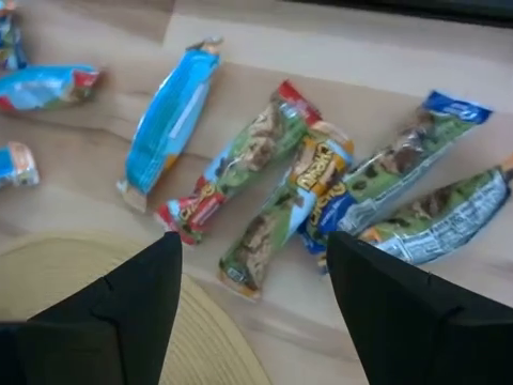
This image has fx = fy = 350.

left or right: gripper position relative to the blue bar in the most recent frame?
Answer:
right
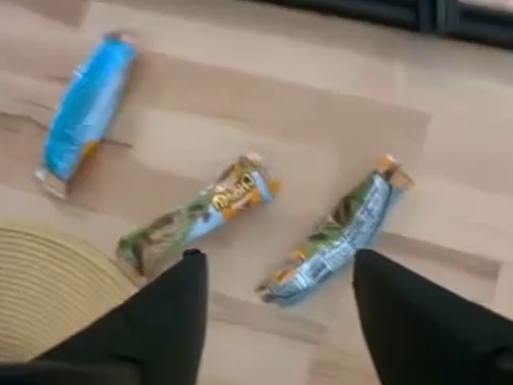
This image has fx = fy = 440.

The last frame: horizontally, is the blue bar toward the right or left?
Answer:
left
